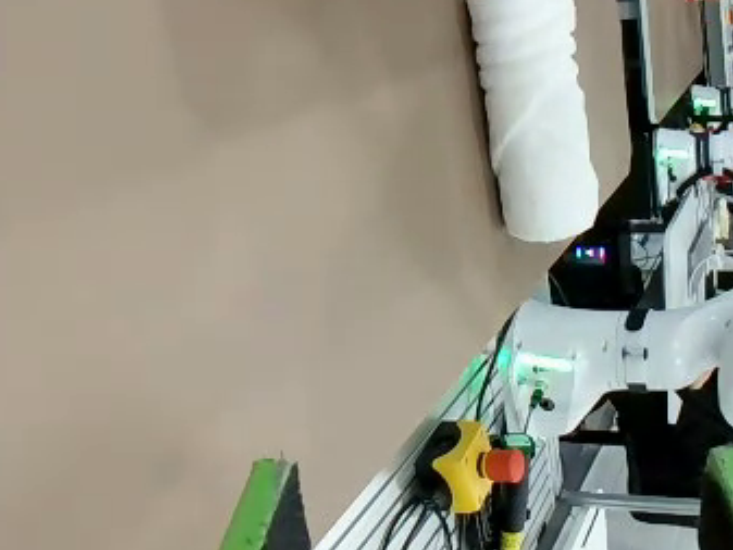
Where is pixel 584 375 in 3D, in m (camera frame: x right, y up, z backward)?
(0.287, -0.134, -1.014)

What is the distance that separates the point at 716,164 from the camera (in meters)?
1.97

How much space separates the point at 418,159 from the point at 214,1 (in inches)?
8.46

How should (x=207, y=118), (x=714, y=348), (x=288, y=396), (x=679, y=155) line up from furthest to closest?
(x=679, y=155), (x=714, y=348), (x=288, y=396), (x=207, y=118)

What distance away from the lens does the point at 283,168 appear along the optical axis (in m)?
0.40

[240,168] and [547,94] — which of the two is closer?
[240,168]

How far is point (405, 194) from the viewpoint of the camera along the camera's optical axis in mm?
511

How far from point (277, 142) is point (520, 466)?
54.7 centimetres

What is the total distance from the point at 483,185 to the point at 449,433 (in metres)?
0.34

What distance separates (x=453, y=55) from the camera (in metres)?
0.57

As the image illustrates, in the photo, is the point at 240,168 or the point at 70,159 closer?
the point at 70,159

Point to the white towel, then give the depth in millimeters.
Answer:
(536, 109), 580 millimeters

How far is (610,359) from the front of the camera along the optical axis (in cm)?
99.5

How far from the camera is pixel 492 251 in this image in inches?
25.18

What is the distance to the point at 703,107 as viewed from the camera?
8.139 ft

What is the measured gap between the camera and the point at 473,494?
819mm

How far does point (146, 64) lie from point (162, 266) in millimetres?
84

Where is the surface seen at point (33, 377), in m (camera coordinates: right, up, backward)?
(-0.122, -0.037, -0.269)
